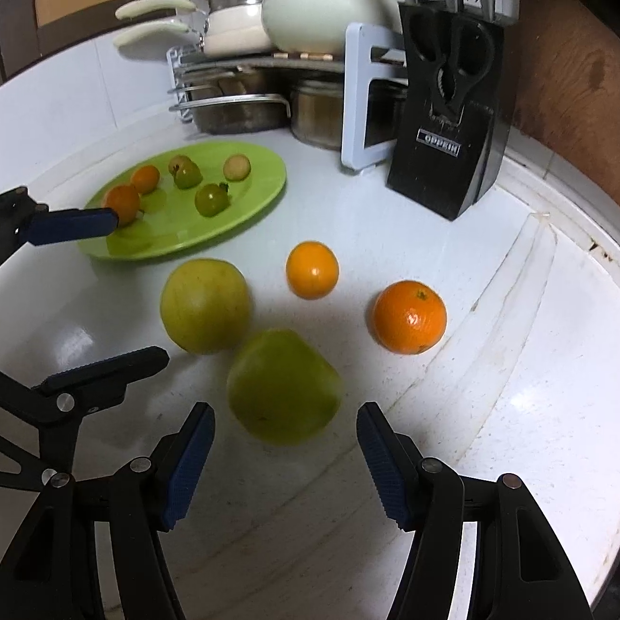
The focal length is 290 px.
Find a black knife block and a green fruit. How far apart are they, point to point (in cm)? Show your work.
Black knife block: at (444, 166), depth ≈ 20.4 cm
Green fruit: at (285, 392), depth ≈ 10.7 cm
Gap across the image ≈ 21.8 cm
Depth gap = 20.4 - 10.7 = 9.7 cm
Distance = √(gap across the image² + depth gap²) = √(21.8² + 9.7²) = 23.9 cm
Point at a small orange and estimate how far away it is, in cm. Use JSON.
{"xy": [409, 313], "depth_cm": 14.0}
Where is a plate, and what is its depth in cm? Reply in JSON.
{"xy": [168, 224], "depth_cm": 23.4}
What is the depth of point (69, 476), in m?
0.062
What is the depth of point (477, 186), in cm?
21.8
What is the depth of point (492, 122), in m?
0.149
